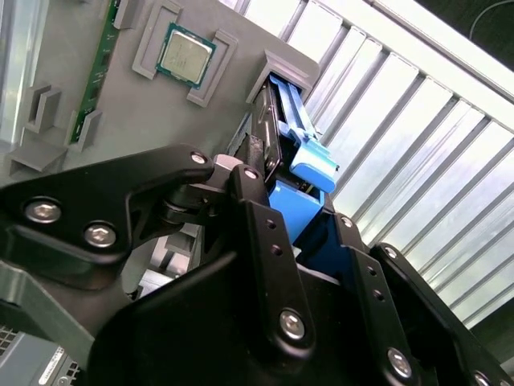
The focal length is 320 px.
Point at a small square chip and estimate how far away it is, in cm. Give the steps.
Location: (186, 54)
Opposite edges: (163, 46), (207, 65)
Apparent size = √((207 - 163)² + (65 - 46)²) = 48 px
True size ≈ 3.6 cm
Distance = focal length · true size / apparent size = 320 · 3.6 / 48 = 24.0 cm
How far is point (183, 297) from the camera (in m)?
0.07
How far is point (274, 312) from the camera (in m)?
0.06
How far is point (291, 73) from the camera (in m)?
0.24
